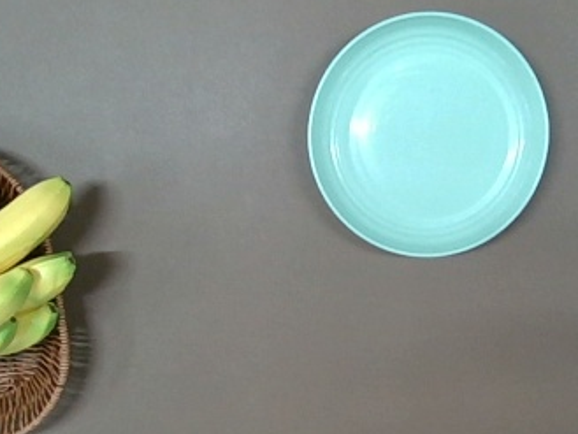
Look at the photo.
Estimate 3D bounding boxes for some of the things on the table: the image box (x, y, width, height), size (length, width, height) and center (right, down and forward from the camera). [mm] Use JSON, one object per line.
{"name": "turquoise plate", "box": [307, 12, 243, 245], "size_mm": [195, 195, 18], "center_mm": [117, -67, 577]}

